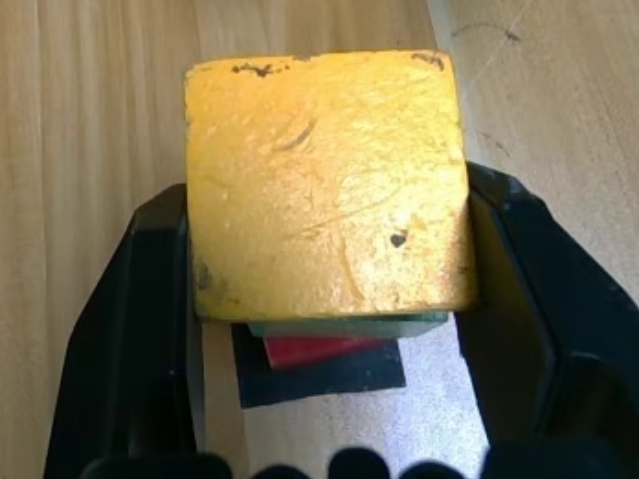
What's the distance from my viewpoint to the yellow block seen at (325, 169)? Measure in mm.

107 mm, roughly.

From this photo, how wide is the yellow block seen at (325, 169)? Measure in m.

That'd be about 0.041 m.

